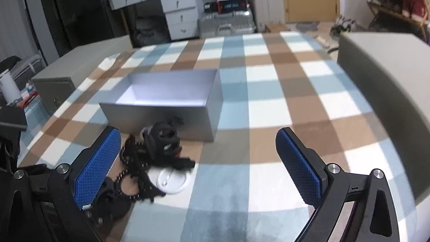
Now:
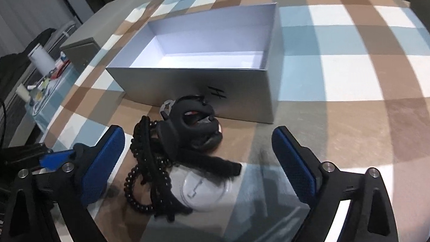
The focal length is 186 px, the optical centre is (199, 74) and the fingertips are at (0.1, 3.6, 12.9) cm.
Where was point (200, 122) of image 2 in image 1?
[169, 136]
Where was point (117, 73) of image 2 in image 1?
[106, 107]
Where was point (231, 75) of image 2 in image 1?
[187, 110]
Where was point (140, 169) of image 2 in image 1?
[129, 168]
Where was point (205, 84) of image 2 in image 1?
[171, 115]
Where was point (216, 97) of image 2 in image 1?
[178, 124]
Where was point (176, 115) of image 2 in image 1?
[154, 132]
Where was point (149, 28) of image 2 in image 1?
[128, 78]
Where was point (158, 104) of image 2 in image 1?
[134, 132]
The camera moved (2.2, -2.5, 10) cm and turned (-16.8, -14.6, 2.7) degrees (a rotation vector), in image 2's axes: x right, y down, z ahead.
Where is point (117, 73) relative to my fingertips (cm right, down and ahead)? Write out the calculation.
In image 1: (106, 107)
Lens distortion: too large to triangulate
Depth by eye ~ 19.6 cm
Right of the camera ~ -9.3 cm
Down from the camera ~ -0.1 cm
Offset = (right, down, depth) - fingertips = (-9.3, -0.1, 19.6) - (0.1, 3.6, 12.9) = (-9.4, -3.7, 6.7) cm
Would closing now pinch that exact spot? no
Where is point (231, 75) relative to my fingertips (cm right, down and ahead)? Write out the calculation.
In image 1: (187, 110)
Lens distortion: small
Corrected for the turn = (187, 110) rotated by (16.8, 14.6, -2.7) degrees = (235, 54)
Parallax in y = 54 - 75 = -21 px
Pixels from centre = 54 - 74 = -20 px
Depth = (focal length * move down - pixels from centre * move ahead) / parallax = (186 * (-2.5) - (-20) * 10) / (-21) = (-465 - (-200)) / (-21) = -265 / (-21) = 12.6 cm
Right of the camera = (x - centre x) * depth / focal length = (231 - 199) * 12.6 / 186 = 2.2 cm
Down from the camera = (y - centre y) * depth / focal length = (75 - 74) * 12.6 / 186 = 0.1 cm
Offset = (right, down, depth) - fingertips = (2.2, 0.1, 12.6) - (0.1, 3.6, 12.9) = (2.1, -3.5, -0.3) cm
Would closing now pinch that exact spot? no
